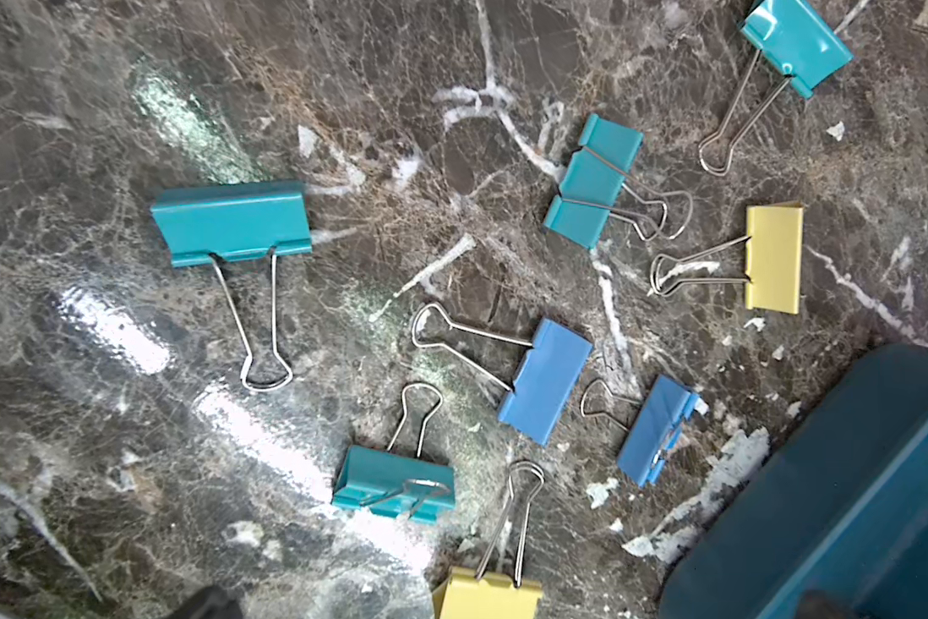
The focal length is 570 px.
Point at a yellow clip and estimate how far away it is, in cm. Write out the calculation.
Location: (773, 221)
Edge pixels: (772, 309), (775, 204)
Apparent size = √((775 - 772)² + (309 - 204)²) = 105 px
True size ≈ 5.0 cm
Depth = focal length × true size / apparent size = 570 × 5.0 / 105 = 27.1 cm
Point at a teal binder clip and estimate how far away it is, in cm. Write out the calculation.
Location: (221, 225)
Edge pixels: (228, 185), (243, 385)
Apparent size = √((243 - 228)² + (385 - 185)²) = 201 px
True size ≈ 7.8 cm
Depth = focal length × true size / apparent size = 570 × 7.8 / 201 = 22.1 cm
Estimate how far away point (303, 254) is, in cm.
23.3
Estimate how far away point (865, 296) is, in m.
0.327
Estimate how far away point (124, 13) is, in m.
0.198
